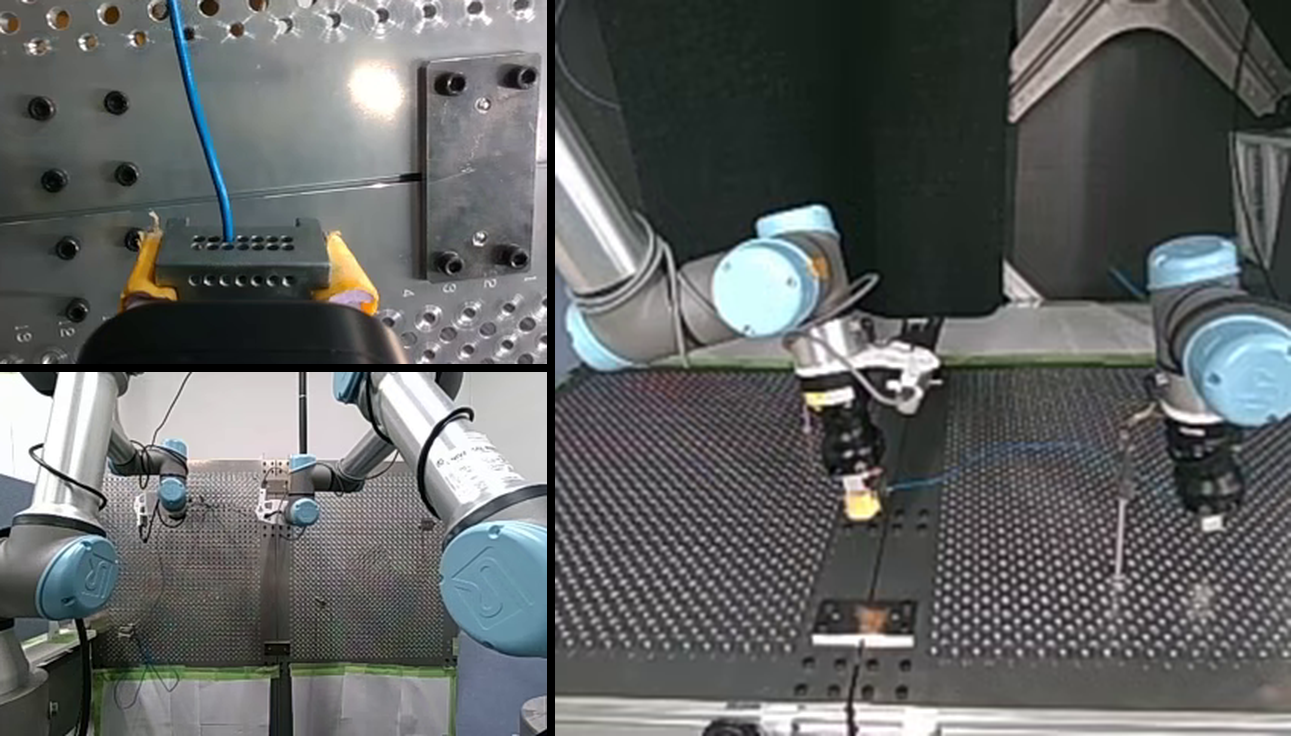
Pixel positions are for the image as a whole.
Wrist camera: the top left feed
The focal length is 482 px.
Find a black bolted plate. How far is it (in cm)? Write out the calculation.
Location: (482, 164)
Edge pixels: (479, 55), (479, 276)
Span in the image = 276 - 55 = 221 px
Actual span ≈ 9.9 cm
Distance = focal length · actual span / span in the image = 482 · 9.9 / 221 = 21.6 cm
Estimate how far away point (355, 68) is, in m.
0.20
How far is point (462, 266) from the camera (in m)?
0.22
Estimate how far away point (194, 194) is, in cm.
21.3
